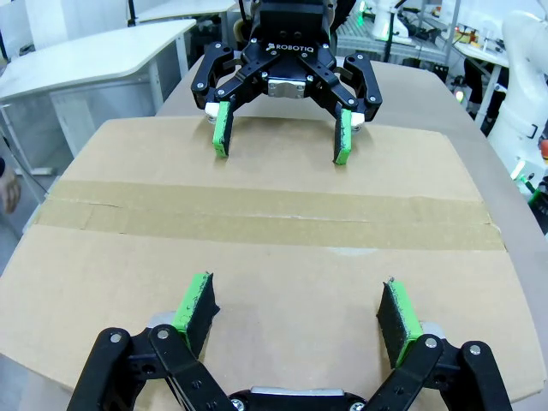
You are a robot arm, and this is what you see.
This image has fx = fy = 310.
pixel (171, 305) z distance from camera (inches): 5.5
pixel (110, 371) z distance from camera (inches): 3.0
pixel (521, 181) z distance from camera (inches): 26.5
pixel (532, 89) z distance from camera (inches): 19.9
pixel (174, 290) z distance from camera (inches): 5.8
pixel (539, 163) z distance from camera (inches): 24.7
